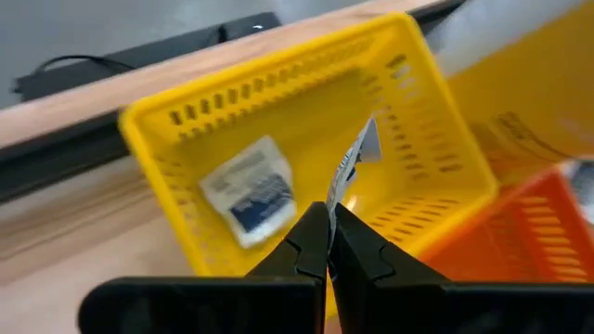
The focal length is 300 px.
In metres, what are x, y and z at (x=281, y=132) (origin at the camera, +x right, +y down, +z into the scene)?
(-0.011, -0.023, 0.185)

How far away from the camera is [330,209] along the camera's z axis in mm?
99

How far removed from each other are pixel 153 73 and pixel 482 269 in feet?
0.83

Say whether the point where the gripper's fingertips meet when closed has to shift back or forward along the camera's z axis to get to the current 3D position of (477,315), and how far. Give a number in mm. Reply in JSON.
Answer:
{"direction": "back", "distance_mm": 74}

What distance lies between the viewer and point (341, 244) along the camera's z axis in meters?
0.08

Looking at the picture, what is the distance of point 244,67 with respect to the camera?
0.13 meters

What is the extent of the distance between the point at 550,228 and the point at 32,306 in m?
0.29

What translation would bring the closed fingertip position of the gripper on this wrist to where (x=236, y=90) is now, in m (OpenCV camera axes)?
(-0.039, -0.056, 0.031)

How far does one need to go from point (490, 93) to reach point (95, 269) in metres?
0.22

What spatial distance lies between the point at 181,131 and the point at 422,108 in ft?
0.44

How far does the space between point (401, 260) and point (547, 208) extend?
177mm

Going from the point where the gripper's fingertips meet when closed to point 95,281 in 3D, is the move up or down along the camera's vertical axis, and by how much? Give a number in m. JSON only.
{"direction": "down", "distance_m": 0.038}

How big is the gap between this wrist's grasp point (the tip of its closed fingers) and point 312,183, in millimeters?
78

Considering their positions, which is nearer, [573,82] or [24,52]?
[573,82]

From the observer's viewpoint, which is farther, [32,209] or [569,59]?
[32,209]

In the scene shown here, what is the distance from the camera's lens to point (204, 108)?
141 millimetres

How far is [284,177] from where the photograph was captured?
0.18 metres

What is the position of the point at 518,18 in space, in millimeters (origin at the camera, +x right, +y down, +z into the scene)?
(93, -64, 126)

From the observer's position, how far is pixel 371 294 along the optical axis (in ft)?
0.20

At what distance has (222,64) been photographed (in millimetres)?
187

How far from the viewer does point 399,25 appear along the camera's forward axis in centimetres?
16.2

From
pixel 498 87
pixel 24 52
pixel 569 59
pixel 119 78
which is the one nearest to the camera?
pixel 569 59

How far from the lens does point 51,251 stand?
5.79 inches

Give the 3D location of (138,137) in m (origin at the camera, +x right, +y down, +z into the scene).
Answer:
(-0.061, -0.012, 0.114)

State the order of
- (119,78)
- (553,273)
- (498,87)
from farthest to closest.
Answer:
(553,273)
(119,78)
(498,87)

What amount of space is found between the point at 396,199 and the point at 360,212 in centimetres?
2.7
